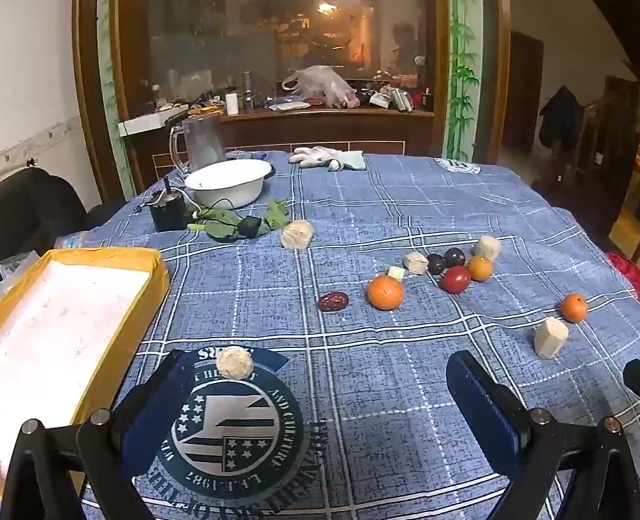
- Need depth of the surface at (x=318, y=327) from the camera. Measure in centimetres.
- about 27.5 centimetres
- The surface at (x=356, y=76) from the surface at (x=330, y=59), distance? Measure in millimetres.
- about 117 millimetres
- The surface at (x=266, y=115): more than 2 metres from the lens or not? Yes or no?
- no
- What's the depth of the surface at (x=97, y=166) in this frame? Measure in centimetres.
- about 107.2 centimetres
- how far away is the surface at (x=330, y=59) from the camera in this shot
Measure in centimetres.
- about 94.5 centimetres
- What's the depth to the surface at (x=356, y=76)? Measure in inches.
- about 38.4 inches
